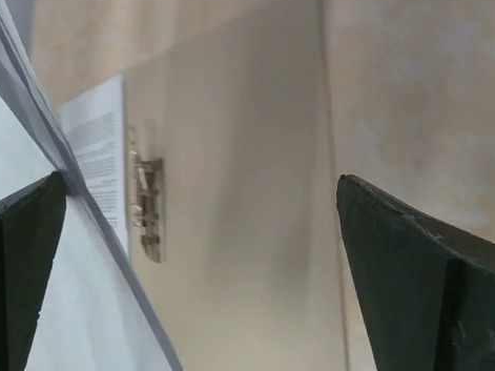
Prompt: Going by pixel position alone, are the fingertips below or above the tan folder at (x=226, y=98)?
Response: Below

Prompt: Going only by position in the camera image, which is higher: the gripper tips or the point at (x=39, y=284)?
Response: The gripper tips

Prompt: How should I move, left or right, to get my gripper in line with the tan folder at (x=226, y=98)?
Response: Right

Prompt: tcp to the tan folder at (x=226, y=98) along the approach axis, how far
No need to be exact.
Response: 0.17 meters

